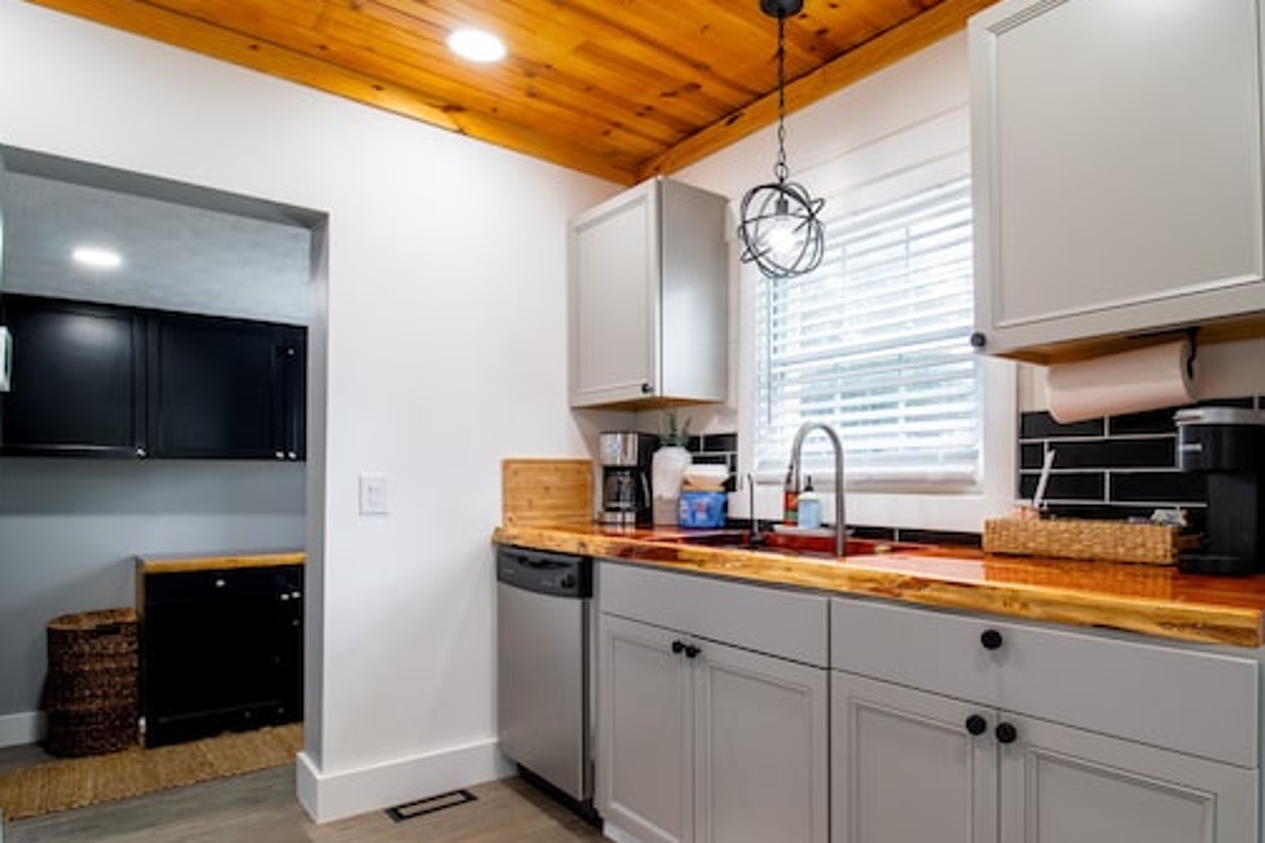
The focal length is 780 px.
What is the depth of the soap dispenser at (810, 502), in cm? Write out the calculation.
Opposite edges: (806, 475), (808, 530)
Actual size ≈ 17.5 cm
Size in the image = √((808 − 806)² + (530 − 475)²) = 55 px
Depth = focal length × actual size ÷ size in the image = 780 × 17.5 ÷ 55 = 248.2 cm
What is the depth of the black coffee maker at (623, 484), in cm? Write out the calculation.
Opposite edges: (628, 430), (622, 524)
Actual size ≈ 38.9 cm
Size in the image = √((628 − 622)² + (524 − 430)²) = 94 px
Depth = focal length × actual size ÷ size in the image = 780 × 38.9 ÷ 94 = 322.8 cm
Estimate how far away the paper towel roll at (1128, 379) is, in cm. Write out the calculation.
Opposite edges: (1046, 401), (1192, 369)
Actual size ≈ 34.2 cm
Size in the image = √((1192 − 1046)² + (401 − 369)²) = 149 px
Depth = focal length × actual size ÷ size in the image = 780 × 34.2 ÷ 149 = 179.0 cm
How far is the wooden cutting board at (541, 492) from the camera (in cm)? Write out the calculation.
Opposite edges: (501, 492), (594, 492)
Actual size ≈ 38.9 cm
Size in the image = 594 − 501 = 93 px
Depth = focal length × actual size ÷ size in the image = 780 × 38.9 ÷ 93 = 326.3 cm
